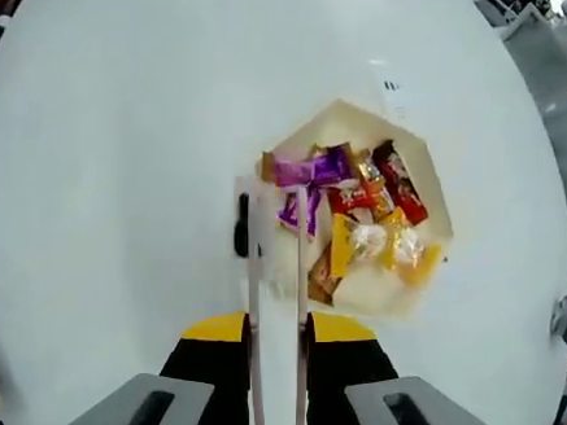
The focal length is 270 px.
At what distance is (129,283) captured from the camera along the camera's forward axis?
0.205 m

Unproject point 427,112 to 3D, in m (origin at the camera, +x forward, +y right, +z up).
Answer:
(0.323, 0.200, 0.134)

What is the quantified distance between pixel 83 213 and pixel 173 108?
0.135 m

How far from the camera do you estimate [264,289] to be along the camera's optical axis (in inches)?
9.16

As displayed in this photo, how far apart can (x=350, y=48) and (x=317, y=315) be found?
13.43 inches

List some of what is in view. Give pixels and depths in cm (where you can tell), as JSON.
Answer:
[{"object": "purple packet", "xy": [312, 205]}, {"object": "container", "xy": [379, 290], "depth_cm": 24.1}, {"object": "table", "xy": [120, 125], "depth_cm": 22.5}]

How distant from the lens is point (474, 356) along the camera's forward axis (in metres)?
0.275

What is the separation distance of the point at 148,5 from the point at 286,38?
0.647ft

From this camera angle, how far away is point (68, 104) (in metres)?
0.212

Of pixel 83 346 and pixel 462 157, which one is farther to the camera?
pixel 462 157

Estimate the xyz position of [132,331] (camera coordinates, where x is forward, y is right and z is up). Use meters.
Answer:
(0.198, -0.129, -0.107)

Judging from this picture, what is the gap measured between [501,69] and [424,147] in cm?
49.8

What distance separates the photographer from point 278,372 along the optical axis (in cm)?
22.1

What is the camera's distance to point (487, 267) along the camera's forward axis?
30.3 centimetres

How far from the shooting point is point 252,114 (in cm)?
25.9

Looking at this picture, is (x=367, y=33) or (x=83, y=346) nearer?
(x=83, y=346)

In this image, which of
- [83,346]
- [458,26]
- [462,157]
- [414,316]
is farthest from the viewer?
[458,26]

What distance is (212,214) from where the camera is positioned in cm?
23.3
